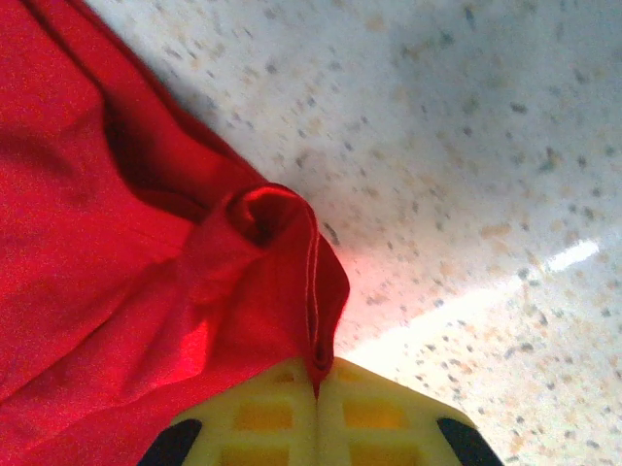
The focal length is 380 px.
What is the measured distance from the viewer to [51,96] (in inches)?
4.90

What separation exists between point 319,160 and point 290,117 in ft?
0.047

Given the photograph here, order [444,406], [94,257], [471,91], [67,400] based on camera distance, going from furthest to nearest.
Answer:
1. [67,400]
2. [94,257]
3. [471,91]
4. [444,406]

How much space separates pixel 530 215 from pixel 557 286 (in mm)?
22

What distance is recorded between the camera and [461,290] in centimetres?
11.0

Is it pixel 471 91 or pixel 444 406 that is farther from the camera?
pixel 471 91

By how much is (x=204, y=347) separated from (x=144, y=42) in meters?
0.101

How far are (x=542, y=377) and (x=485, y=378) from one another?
0.016 m

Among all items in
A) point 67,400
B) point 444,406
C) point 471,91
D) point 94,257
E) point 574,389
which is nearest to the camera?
point 444,406

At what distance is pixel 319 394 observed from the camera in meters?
0.072

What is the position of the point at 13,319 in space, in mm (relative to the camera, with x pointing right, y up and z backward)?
(-133, -37, -167)

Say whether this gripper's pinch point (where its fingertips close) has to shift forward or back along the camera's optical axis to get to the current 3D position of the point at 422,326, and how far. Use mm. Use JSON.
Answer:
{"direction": "forward", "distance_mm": 26}

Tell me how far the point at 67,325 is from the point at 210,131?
0.364 feet

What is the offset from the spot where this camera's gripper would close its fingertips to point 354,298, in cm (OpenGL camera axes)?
(1.2, 1.5, -2.9)

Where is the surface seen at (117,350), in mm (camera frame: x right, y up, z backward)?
(-79, -46, -153)

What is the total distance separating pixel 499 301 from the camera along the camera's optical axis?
108mm

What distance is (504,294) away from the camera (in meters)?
0.106

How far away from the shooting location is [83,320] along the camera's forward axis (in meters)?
0.157

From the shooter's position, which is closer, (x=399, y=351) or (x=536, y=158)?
(x=536, y=158)

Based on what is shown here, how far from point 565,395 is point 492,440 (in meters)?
0.030

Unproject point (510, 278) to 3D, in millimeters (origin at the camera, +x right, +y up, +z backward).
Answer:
(54, -11, -104)

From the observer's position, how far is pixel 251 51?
10.2cm

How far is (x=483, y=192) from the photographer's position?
9.8 cm

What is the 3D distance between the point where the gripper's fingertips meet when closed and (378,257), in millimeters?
40

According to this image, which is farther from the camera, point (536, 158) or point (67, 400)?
point (67, 400)

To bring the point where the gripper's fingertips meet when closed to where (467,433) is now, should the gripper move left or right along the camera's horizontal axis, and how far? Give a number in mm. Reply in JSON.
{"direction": "right", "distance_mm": 23}

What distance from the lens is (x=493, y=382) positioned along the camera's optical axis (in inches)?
4.67
